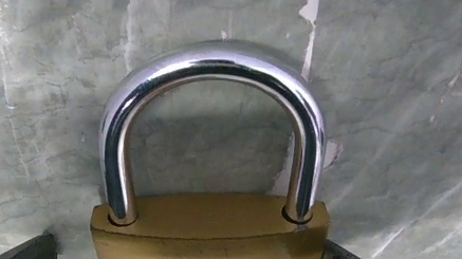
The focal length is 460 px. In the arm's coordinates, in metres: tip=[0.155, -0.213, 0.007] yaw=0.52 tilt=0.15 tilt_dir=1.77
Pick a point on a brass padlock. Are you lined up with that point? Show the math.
Brass padlock: pixel (210, 257)
Spot straight below the gripper: (183, 245)
Offset right in the image ≈ 0.008 m
Offset up in the image ≈ 0.014 m (measured parallel to the ground, though from here the point appears below the landing spot)
Image right, in the arm's axes = (cos(yaw), sin(yaw)) = (cos(0.52), sin(0.52)) = (0.868, 0.497)
Image up, in the arm's axes = (-sin(yaw), cos(yaw)) = (-0.497, 0.868)
Move = offset right × image right + offset up × image up = 0.008 × (0.868, 0.497) + 0.014 × (-0.497, 0.868) = (0.000, 0.016) m
New position = tip + move = (0.155, -0.213) + (0.000, 0.016) = (0.155, -0.197) m
Length of the move = √(0.000² + 0.016²) = 0.016 m
Lined up (within 0.02 m)? 0.016 < 0.02, so yes
